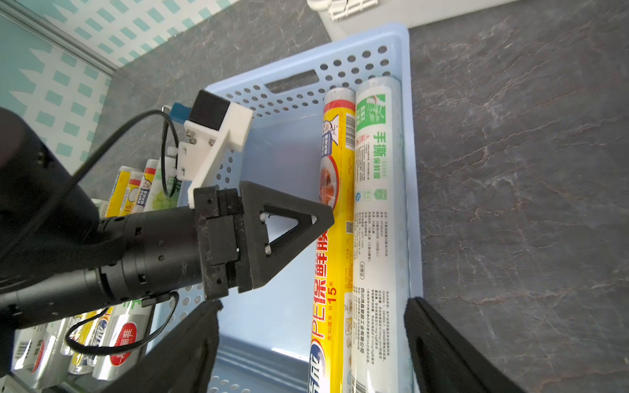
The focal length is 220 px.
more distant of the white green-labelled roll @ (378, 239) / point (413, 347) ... the white green-labelled roll @ (378, 239)
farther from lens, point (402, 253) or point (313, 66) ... point (313, 66)
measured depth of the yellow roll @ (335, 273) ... 21.1 centimetres
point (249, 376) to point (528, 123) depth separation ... 4.4 centimetres
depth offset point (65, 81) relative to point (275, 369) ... 35.9 centimetres
